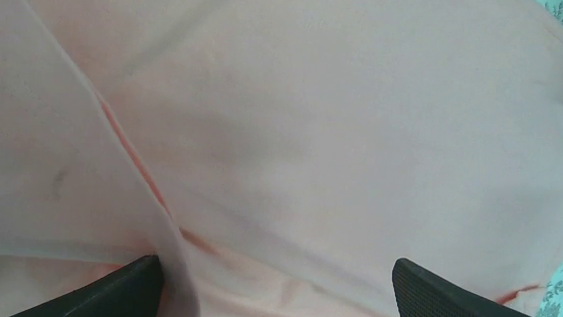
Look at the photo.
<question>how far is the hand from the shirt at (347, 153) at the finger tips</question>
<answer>91 mm</answer>
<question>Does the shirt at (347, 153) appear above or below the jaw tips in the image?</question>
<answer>above</answer>
